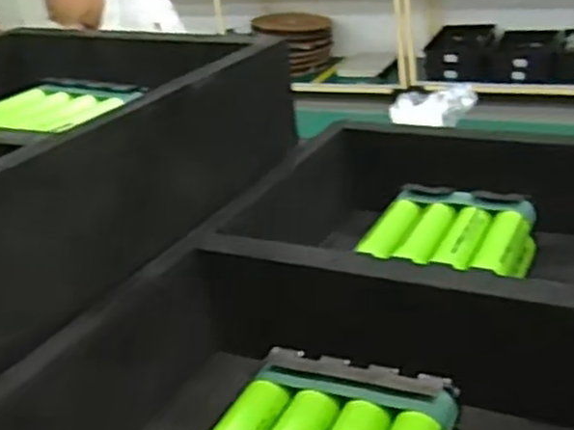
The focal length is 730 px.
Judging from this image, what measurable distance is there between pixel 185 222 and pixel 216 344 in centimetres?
10.4

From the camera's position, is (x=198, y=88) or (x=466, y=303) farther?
(x=198, y=88)

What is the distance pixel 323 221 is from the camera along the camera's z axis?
771 millimetres

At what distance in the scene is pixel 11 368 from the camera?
487 mm

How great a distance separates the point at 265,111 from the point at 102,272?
23.3cm

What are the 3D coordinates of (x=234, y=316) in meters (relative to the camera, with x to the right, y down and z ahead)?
(-0.039, 0.079, 0.592)

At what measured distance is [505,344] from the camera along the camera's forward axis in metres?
0.499

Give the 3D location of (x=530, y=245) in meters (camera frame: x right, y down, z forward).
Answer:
(0.225, 0.029, 0.657)

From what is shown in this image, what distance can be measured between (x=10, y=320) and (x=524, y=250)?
42.0 cm

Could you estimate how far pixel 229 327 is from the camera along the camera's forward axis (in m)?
0.596

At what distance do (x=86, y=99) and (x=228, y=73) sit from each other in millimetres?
167

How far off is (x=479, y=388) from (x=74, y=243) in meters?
0.299

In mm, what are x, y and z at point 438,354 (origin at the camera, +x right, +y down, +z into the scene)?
(112, 103, 536)

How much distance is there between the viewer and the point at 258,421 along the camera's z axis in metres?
0.466

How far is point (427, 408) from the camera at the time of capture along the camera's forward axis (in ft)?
1.450

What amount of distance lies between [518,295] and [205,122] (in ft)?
0.971

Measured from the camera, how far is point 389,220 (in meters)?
0.667

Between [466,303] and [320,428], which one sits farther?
[466,303]

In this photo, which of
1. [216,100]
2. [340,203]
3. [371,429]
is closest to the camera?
[371,429]

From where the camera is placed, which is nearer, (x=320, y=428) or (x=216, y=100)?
(x=320, y=428)

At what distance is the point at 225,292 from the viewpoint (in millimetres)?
587

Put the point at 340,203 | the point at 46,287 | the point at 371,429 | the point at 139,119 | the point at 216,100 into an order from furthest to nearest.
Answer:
the point at 340,203 → the point at 216,100 → the point at 139,119 → the point at 46,287 → the point at 371,429

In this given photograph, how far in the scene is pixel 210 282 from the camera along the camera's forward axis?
1.923 feet
